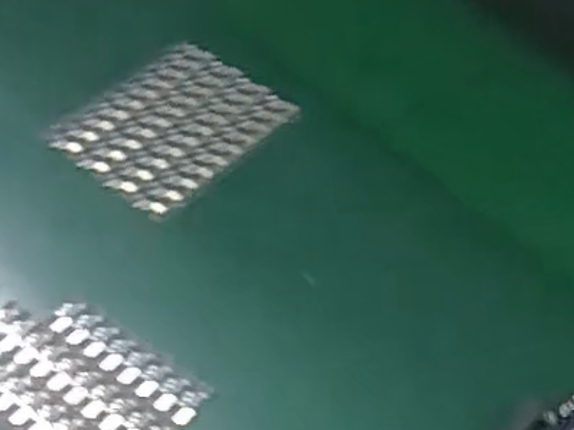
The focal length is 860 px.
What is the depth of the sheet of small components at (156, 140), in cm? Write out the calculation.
Edges: (46, 138), (299, 108)
Physical span ≈ 12.7 cm
Span in the image = √((299 − 46)² + (138 − 108)²) = 255 px
Depth = focal length × physical span / span in the image = 860 × 12.7 / 255 = 42.8 cm
